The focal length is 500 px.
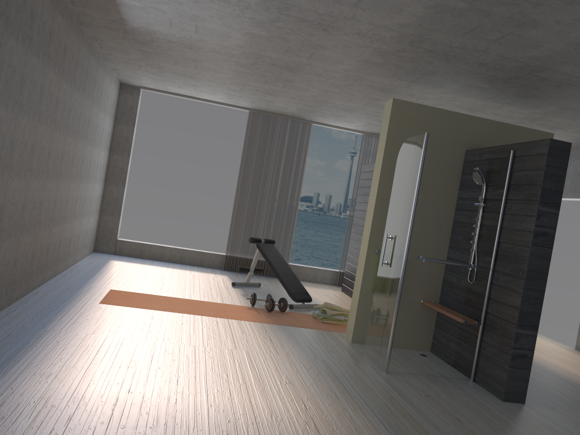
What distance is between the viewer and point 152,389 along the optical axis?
3.14 m

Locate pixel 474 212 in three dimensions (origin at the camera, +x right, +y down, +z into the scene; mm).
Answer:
(1600, -42, 4360)

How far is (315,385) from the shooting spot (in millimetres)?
3695

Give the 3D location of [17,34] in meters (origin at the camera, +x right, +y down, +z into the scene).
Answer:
(-1.96, -1.32, 3.61)

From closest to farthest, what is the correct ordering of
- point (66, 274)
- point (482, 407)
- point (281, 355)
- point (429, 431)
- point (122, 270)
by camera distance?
point (429, 431), point (482, 407), point (281, 355), point (66, 274), point (122, 270)

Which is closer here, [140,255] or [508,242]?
[508,242]

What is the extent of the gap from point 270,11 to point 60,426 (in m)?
3.21

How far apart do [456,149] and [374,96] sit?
208cm

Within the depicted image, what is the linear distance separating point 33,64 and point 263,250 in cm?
376

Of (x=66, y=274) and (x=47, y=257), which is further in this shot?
(x=66, y=274)

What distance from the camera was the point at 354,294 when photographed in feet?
17.2

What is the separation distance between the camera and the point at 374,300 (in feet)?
15.6

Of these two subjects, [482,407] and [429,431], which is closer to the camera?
[429,431]

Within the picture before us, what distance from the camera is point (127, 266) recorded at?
7.37 meters

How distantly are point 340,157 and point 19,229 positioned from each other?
35009 mm

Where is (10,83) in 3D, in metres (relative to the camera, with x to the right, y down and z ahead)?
(-2.02, -0.97, 3.62)

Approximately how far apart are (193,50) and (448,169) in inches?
119

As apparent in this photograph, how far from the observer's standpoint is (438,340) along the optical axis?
436cm

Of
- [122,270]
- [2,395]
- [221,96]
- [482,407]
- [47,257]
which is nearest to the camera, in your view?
[2,395]

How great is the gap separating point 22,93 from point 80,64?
1711 millimetres

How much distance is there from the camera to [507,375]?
159 inches

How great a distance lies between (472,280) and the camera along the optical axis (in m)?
4.39

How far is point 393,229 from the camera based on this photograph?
459 centimetres
